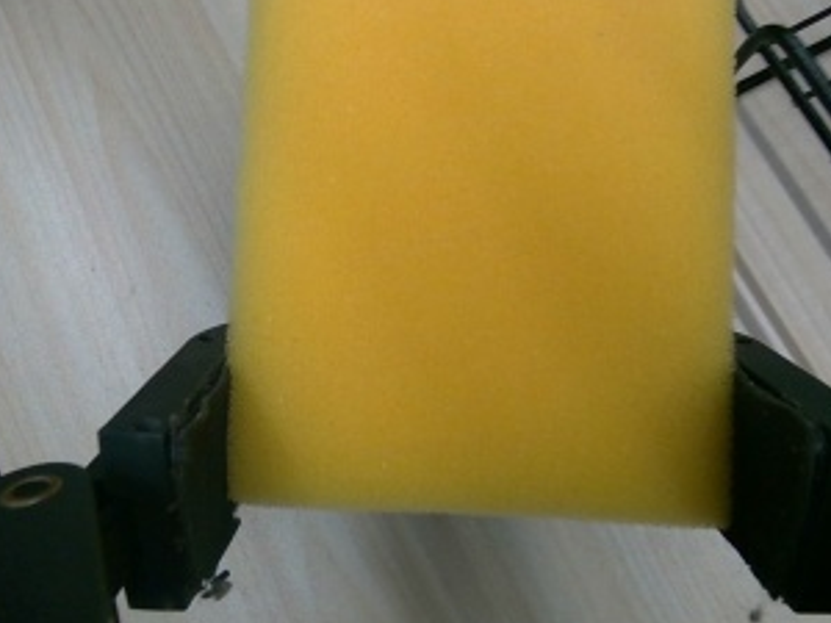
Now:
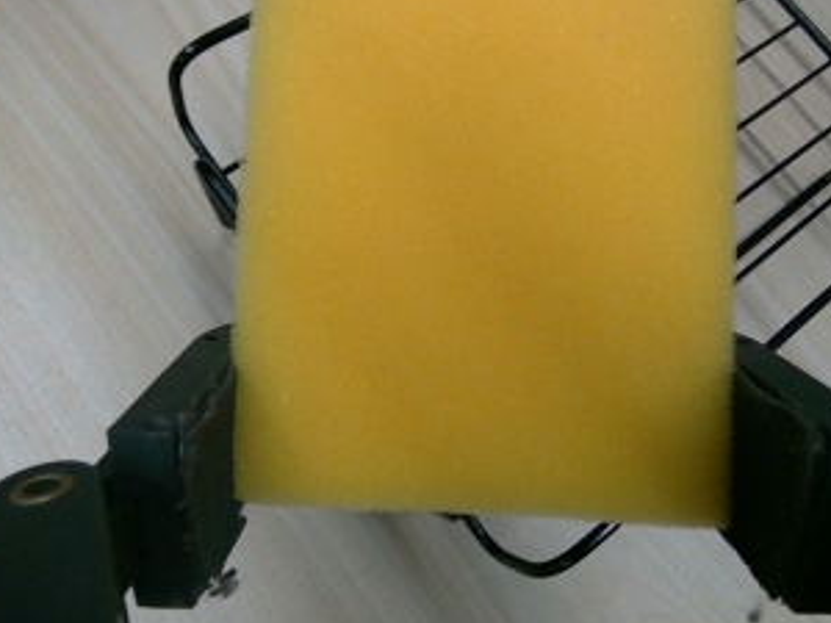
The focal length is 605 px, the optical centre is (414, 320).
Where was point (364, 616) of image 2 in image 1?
hidden
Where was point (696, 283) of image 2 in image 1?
moved
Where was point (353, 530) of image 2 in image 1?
hidden
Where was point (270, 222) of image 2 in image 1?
moved
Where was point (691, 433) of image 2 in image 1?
moved
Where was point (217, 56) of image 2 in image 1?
out of view
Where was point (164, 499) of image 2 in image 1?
on the gripper
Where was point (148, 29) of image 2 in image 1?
out of view
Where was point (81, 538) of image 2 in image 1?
on the gripper
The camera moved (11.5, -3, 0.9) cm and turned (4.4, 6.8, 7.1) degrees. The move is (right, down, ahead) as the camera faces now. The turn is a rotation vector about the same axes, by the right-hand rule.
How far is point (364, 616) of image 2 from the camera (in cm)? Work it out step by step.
Match in image 1: hidden, so can't triangulate
Depth by eye ~ 17.0 cm
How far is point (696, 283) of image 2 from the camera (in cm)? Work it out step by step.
Match in image 1: it moved, so can't triangulate
Depth by eye ~ 7.6 cm
